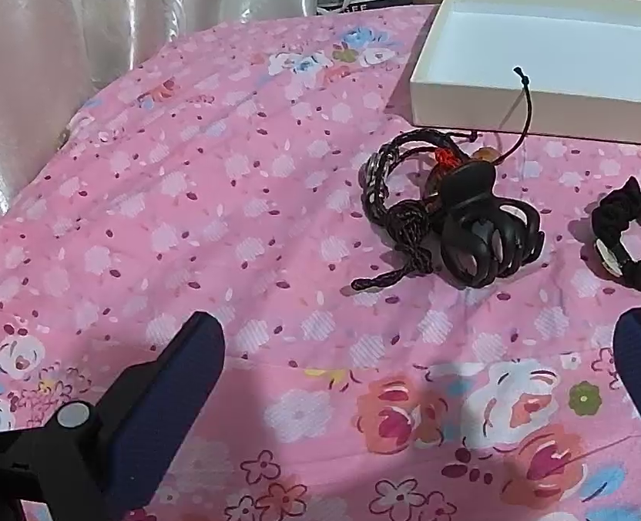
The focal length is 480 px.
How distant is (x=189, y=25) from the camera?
1.980ft

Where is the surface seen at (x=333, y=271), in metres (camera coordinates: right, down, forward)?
(0.006, 0.005, 0.237)

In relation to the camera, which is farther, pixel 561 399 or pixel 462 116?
pixel 462 116

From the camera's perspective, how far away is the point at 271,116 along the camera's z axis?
331 mm

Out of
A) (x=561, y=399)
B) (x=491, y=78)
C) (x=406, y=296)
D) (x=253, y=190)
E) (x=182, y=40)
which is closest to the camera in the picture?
(x=561, y=399)

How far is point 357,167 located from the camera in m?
0.288

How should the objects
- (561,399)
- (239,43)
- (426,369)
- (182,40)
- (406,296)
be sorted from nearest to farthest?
(561,399)
(426,369)
(406,296)
(239,43)
(182,40)

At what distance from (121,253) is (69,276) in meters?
0.037

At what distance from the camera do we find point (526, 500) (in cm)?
14.3

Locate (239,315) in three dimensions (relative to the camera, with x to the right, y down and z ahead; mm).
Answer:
(-39, 27, 225)

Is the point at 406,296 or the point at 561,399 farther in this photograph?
the point at 406,296

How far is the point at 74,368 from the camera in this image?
0.702 ft

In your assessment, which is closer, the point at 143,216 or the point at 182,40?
the point at 143,216

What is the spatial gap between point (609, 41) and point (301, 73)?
0.300m

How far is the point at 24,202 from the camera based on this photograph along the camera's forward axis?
32.7 centimetres

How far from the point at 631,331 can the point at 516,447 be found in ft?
0.280

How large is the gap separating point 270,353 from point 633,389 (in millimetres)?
150

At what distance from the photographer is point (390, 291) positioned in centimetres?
22.3

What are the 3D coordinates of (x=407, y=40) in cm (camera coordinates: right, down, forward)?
(7.8, -20.8, 41.2)

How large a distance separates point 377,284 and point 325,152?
4.67 inches

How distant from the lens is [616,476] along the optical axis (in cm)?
13.8

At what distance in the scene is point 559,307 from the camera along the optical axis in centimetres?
19.4

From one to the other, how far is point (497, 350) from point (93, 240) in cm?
22.5
